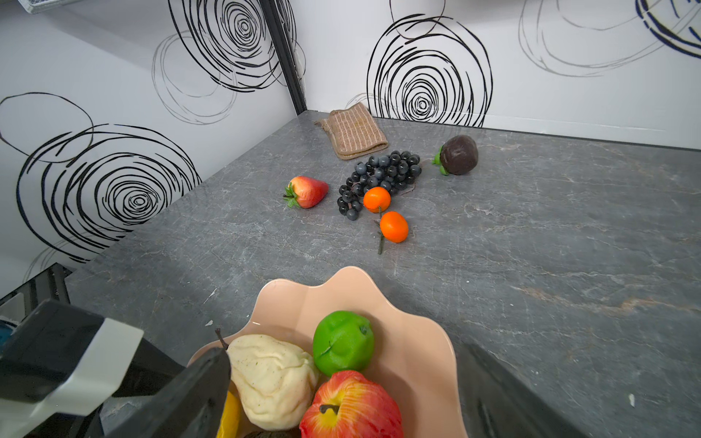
If the dark-brown round plastic fruit at (458,151) and the green lime traded places in a tray, with the dark-brown round plastic fruit at (458,151) moving to where the green lime is, which way in the image would the dark-brown round plastic fruit at (458,151) move, right or left? Left.
In the camera's view, should the gripper head left or right to get from the dark-brown round plastic fruit at (458,151) to the green lime? Left.
Towing the green lime and the dark-brown round plastic fruit at (458,151) away from the lens together, is the green lime the trailing one? Yes.
